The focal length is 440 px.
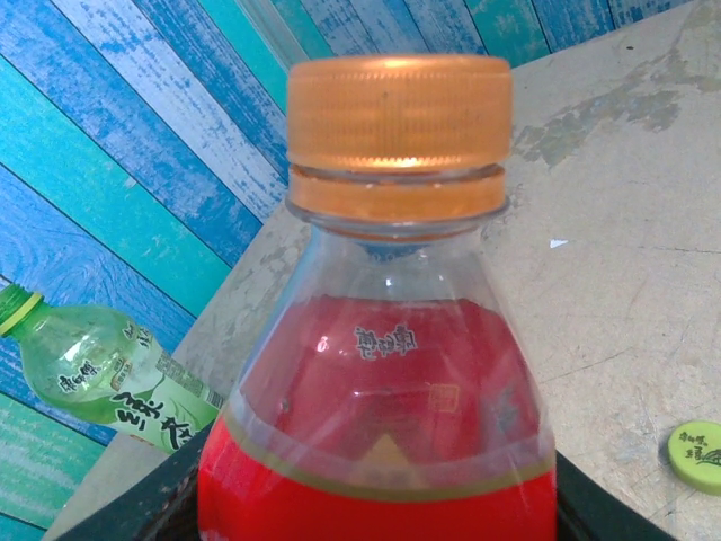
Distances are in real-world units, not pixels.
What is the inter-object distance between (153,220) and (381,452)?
0.62 m

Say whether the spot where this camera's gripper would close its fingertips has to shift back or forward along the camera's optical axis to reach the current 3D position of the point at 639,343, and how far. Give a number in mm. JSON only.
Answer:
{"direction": "forward", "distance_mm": 159}

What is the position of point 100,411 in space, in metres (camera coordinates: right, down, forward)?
(-0.161, 0.087, 0.268)

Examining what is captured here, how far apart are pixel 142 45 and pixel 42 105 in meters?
0.17

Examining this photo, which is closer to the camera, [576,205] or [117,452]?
[576,205]

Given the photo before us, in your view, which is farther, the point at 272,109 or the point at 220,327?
the point at 272,109

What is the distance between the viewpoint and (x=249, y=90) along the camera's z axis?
28.83 inches

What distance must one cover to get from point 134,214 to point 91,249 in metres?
0.07

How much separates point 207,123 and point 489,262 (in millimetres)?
508

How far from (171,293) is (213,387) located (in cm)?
19.3

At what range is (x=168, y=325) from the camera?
0.60m

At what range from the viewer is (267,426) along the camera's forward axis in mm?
60

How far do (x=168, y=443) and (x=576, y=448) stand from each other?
0.26 metres

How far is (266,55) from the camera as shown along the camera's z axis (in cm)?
76.4

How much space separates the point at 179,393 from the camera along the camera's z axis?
29.6 cm

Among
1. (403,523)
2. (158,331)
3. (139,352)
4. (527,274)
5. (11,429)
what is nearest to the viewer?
(403,523)

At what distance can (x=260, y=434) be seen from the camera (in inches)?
2.36

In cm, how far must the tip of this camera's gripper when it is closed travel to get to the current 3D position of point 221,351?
45.4

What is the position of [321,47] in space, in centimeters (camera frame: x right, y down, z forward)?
(-7.1, -38.9, 76.3)

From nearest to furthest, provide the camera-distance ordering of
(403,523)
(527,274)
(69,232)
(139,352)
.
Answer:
(403,523) < (139,352) < (527,274) < (69,232)

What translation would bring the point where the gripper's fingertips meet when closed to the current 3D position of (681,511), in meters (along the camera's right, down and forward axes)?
(0.142, 0.074, 0.099)

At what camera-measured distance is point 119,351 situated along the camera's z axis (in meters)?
0.27

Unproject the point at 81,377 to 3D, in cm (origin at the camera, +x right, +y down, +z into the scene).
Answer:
(-16.3, 6.1, 25.3)

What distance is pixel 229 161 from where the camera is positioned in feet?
2.27

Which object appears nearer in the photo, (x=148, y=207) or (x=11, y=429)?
(x=11, y=429)

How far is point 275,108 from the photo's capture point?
2.524 ft

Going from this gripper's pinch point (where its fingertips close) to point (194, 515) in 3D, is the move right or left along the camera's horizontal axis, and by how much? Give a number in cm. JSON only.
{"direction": "left", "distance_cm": 2.7}
